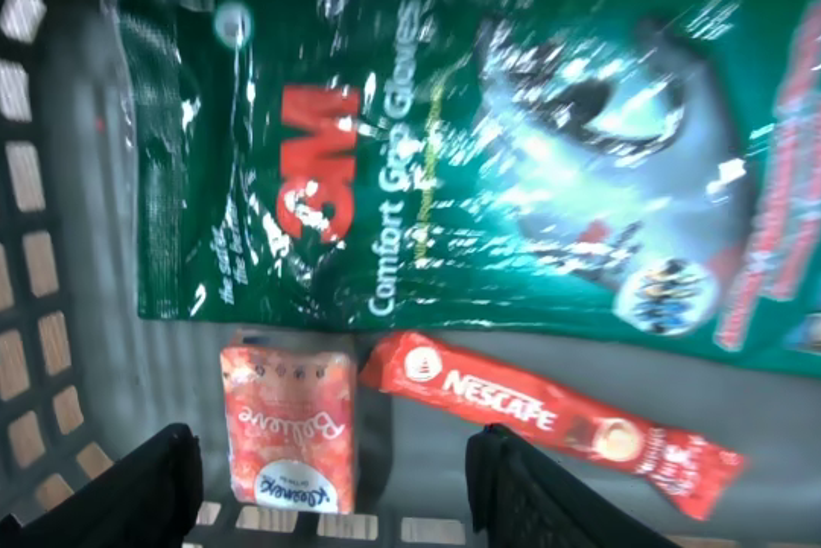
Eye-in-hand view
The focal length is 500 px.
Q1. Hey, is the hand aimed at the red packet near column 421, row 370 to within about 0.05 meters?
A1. No

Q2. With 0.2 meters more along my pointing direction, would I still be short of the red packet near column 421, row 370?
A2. No

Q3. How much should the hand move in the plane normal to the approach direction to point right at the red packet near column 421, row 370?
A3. Right by 0.035 meters; down by 0.054 meters

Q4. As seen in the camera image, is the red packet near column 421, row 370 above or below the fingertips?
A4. Above

